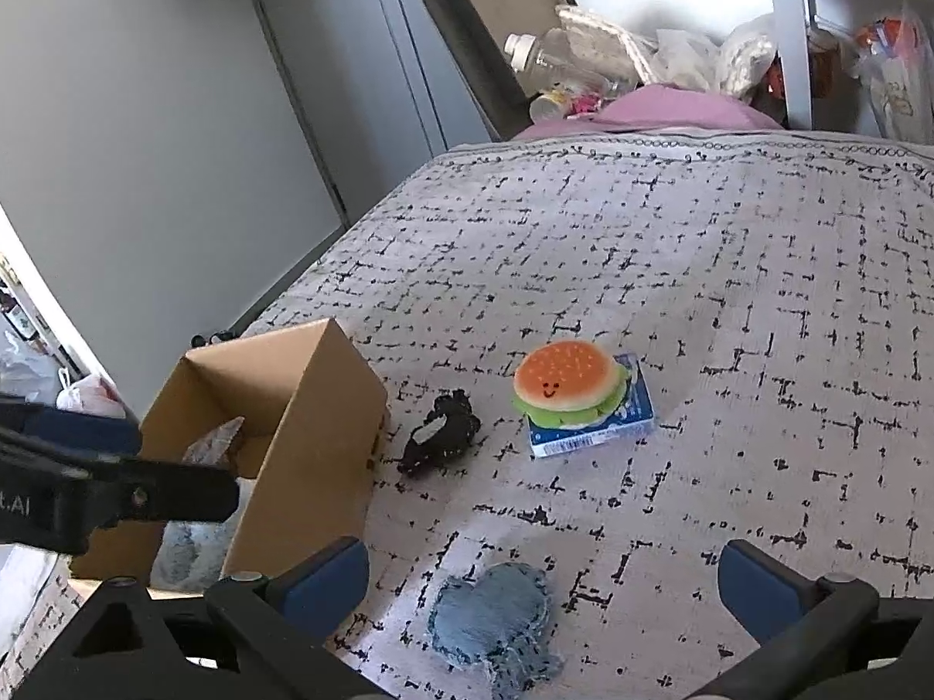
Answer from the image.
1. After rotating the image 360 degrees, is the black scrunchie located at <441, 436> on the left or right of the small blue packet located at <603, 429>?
left
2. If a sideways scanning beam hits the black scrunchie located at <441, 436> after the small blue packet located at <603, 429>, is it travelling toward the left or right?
left
